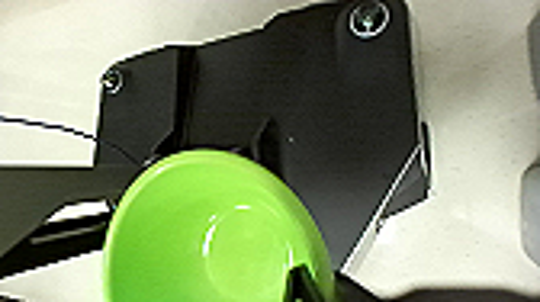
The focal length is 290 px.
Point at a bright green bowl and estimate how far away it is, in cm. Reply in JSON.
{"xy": [213, 232], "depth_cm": 17.6}
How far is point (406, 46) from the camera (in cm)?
40.4
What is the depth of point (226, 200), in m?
0.17
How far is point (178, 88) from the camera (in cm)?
57.5
